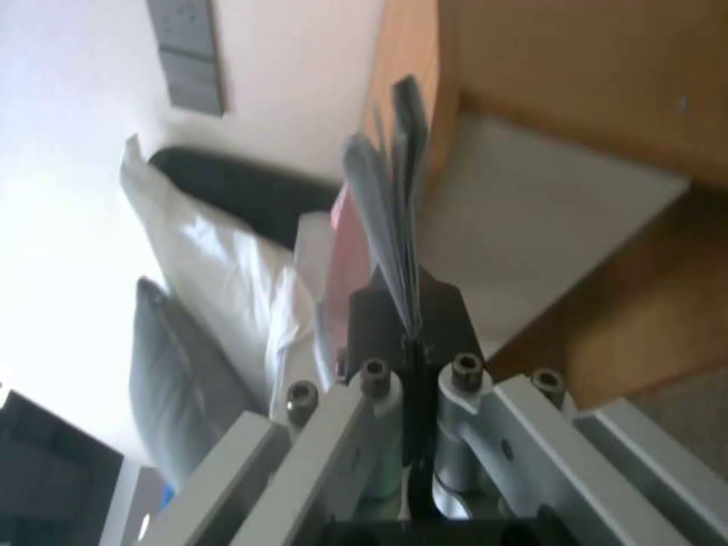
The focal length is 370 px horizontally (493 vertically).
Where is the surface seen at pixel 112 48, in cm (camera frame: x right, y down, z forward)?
(-39.2, -26.1, 57.2)

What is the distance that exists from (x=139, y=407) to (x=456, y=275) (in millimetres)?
615

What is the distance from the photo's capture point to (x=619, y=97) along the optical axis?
0.691 ft

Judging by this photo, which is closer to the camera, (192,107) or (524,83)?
(524,83)

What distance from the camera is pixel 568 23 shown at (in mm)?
227

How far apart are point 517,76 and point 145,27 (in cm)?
56.8

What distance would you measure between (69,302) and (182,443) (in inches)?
35.92

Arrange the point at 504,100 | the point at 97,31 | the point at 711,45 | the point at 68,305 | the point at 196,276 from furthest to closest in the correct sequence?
1. the point at 68,305
2. the point at 196,276
3. the point at 97,31
4. the point at 711,45
5. the point at 504,100

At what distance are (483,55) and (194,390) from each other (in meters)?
0.608

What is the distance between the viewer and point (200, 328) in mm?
679

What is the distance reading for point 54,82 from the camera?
62.5 centimetres

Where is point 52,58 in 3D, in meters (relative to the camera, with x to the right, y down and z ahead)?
(-0.499, -0.257, 0.588)

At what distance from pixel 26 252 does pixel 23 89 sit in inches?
21.55

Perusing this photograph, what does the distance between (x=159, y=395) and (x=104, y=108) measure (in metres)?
0.395

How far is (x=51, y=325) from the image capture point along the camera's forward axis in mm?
1356

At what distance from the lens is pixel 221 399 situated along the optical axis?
653 mm

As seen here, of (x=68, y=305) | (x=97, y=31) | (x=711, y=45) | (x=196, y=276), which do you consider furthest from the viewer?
(x=68, y=305)

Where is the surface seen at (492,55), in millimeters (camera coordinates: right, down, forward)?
(70, -88, 198)

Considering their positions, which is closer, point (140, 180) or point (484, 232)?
point (484, 232)

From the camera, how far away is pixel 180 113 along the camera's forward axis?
0.645 metres

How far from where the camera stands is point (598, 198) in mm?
236

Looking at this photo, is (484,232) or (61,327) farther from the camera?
(61,327)

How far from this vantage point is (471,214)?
25.6cm
